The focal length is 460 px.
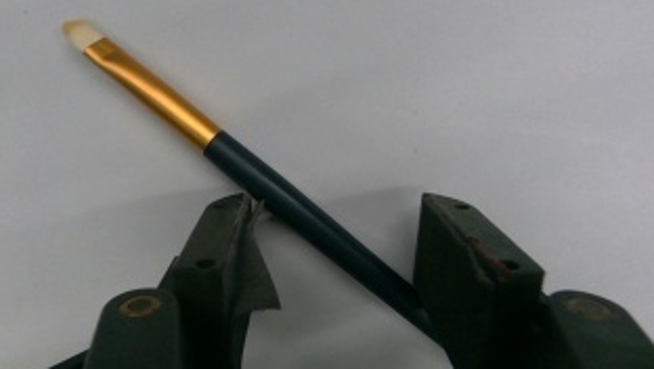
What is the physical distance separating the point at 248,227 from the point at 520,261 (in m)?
0.048

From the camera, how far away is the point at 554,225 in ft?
0.364

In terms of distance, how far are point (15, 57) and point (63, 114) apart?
0.058 ft

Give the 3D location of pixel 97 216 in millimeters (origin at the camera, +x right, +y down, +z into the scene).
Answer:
(-54, 8, 102)

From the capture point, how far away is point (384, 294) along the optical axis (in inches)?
4.13

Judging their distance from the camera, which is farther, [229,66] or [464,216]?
[229,66]

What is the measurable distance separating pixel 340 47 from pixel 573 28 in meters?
0.055

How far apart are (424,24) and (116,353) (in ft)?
0.312

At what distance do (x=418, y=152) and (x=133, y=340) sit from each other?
7.6cm

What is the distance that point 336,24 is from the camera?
0.357 ft

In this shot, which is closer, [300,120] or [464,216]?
[464,216]

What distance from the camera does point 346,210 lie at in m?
0.107

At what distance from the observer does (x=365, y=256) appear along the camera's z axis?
0.344 feet

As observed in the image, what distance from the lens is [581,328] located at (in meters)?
0.063

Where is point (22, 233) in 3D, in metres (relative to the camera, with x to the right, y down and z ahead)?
(-0.072, 0.012, 0.101)

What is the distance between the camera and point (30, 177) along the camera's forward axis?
0.101 m

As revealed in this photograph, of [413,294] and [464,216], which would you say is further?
[413,294]

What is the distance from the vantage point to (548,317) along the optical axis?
0.066 metres

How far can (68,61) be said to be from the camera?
4.07 inches

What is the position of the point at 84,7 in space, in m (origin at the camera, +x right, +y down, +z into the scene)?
(-0.057, -0.042, 0.104)
